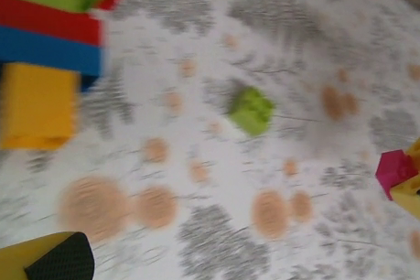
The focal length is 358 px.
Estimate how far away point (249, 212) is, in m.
0.29
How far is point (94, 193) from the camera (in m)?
0.22
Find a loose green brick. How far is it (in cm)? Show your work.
Position in the image: (251, 110)
Edge pixels: (239, 125), (265, 96)
Span in pixels = sqrt((265 - 239)^2 + (125 - 96)^2) = 39 px
Physical span ≈ 3.5 cm
Distance = focal length * physical span / span in pixels = 358 * 3.5 / 39 = 32.1 cm
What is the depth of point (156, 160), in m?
0.25
